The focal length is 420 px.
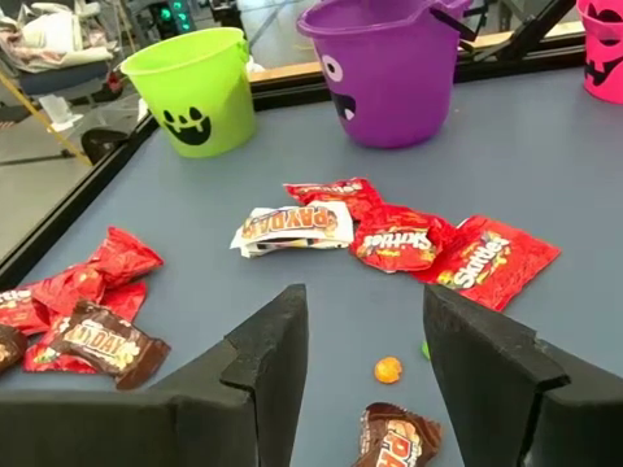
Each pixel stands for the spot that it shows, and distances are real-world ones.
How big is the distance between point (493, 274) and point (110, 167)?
0.47 metres

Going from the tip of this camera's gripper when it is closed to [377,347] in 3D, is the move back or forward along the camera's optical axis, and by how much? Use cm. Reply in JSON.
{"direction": "forward", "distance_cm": 15.4}

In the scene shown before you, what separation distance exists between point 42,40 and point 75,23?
0.21m

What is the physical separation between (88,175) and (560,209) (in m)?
0.51

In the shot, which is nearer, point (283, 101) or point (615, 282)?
point (615, 282)

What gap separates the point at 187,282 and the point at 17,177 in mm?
3151

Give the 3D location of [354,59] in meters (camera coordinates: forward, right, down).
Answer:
(0.370, 0.039, -0.154)

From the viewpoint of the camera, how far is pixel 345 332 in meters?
0.28

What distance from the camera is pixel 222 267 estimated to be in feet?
1.17

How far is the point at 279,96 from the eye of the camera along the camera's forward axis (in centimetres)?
59.6

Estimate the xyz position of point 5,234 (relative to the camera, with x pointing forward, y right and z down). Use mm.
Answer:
(2291, -1631, 4)

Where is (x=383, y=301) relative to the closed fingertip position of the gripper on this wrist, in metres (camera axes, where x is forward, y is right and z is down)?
(0.182, 0.036, 0.027)

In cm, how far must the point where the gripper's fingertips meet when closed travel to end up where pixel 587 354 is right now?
19.1

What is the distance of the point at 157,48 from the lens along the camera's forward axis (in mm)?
547

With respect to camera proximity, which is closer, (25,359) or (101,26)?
(25,359)

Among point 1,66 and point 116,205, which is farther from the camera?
point 1,66

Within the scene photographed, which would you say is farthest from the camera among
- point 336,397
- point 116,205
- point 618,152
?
point 116,205

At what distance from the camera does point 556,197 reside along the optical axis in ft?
1.09

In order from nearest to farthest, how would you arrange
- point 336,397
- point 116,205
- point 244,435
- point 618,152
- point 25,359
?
1. point 244,435
2. point 336,397
3. point 25,359
4. point 618,152
5. point 116,205

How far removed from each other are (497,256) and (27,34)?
3052mm

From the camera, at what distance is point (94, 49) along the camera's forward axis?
8.366ft

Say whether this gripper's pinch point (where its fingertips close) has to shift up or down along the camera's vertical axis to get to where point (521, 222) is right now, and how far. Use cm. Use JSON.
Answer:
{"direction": "up", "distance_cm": 2.9}

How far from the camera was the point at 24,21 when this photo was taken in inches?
102.87

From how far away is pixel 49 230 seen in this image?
1.458ft

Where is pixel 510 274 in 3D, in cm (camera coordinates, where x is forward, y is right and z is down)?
(27.6, 13.4, 2.7)

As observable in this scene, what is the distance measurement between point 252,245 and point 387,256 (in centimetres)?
10.9

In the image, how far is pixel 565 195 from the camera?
33.3cm
